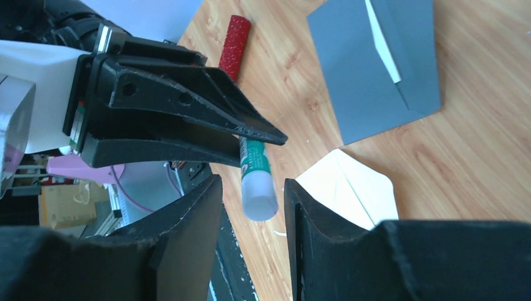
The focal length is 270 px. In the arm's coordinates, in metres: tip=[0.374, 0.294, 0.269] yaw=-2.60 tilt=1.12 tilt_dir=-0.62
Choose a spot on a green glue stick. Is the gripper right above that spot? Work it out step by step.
Green glue stick: pixel (258, 195)
Spot straight below the gripper: (256, 181)
Offset right in the picture ≈ 0.005 m
Offset up in the picture ≈ -0.008 m
Picture right, in the arm's axes = (cos(yaw), sin(yaw)) = (cos(-2.60), sin(-2.60)) = (-0.857, -0.516)
Picture up, in the arm's axes = (-sin(yaw), cos(yaw)) = (0.516, -0.857)
Move = offset right * picture right + offset up * picture up = 0.005 * (-0.857, -0.516) + (-0.008) * (0.516, -0.857) = (-0.008, 0.004) m
New position = tip + move = (0.374, 0.294) + (-0.008, 0.004) = (0.366, 0.298) m
Length of the move = sqrt((-0.008)^2 + 0.004^2) = 0.009 m
Lined up (within 0.02 m)? 0.009 < 0.02, so yes
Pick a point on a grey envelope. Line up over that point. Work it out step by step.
Grey envelope: pixel (377, 105)
Spot straight below the gripper: (256, 181)
Offset right in the picture ≈ -0.006 m (measured in the arm's xy plane; from this camera angle, the point appears right of the landing spot)
Offset up in the picture ≈ 0.093 m
Picture right, in the arm's axes = (cos(yaw), sin(yaw)) = (cos(-2.60), sin(-2.60)) = (-0.857, -0.516)
Picture up, in the arm's axes = (-sin(yaw), cos(yaw)) = (0.516, -0.857)
Move = offset right * picture right + offset up * picture up = -0.006 * (-0.857, -0.516) + 0.093 * (0.516, -0.857) = (0.053, -0.077) m
New position = tip + move = (0.374, 0.294) + (0.053, -0.077) = (0.427, 0.217) m
Length of the move = sqrt(0.053^2 + (-0.077)^2) = 0.093 m
Already lined up (within 0.02 m)? 0.093 >= 0.02, so no
